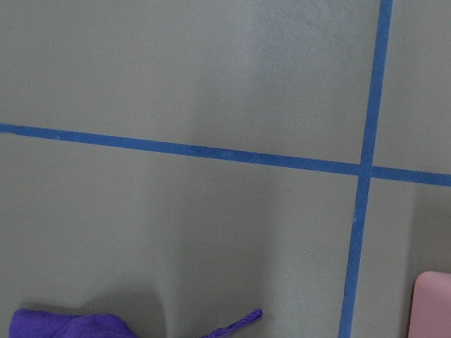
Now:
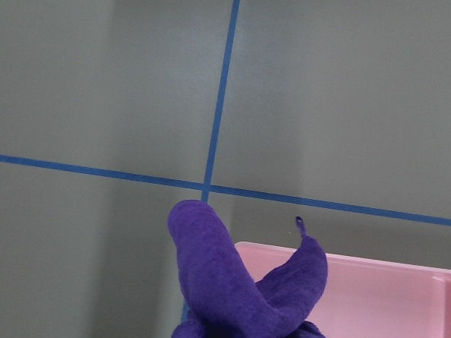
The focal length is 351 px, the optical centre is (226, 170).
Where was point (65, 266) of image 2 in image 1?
[154, 291]
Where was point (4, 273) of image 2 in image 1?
[73, 299]
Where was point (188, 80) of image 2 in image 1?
out of view
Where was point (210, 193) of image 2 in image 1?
[373, 180]
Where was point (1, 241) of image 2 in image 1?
[65, 254]
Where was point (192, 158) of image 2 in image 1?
[340, 122]
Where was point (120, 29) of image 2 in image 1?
out of view
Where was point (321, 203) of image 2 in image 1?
out of view
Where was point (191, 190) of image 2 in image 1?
[340, 176]
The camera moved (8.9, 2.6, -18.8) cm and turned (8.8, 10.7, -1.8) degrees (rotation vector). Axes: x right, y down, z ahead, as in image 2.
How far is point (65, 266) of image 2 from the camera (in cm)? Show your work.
Match in image 1: (154, 291)
Lens distortion: small
With the camera's turn undone = (154, 291) rotated by (-8.8, -10.7, 1.8) degrees = (69, 362)
Shift in y = 362 − 266 = 96 px
Pixels from centre = 362 − 170 = 192 px
Depth = (focal length × move down − pixels from centre × move ahead) / shift = (351 × 2.6 − 192 × (-18.8)) / 96 = (912.6 − (-3609.6)) / 96 = 4522.2 / 96 = 47.1 cm
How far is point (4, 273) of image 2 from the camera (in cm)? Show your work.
Match in image 1: (73, 299)
Lens distortion: small
With the camera's turn undone = (73, 299) rotated by (-8.8, -10.7, 1.8) degrees = (-35, 377)
Shift in y = 377 − 273 = 104 px
Pixels from centre = 377 − 170 = 207 px
Depth = (focal length × move down − pixels from centre × move ahead) / shift = (351 × 2.6 − 207 × (-18.8)) / 104 = (912.6 − (-3891.6)) / 104 = 4804.2 / 104 = 46.2 cm
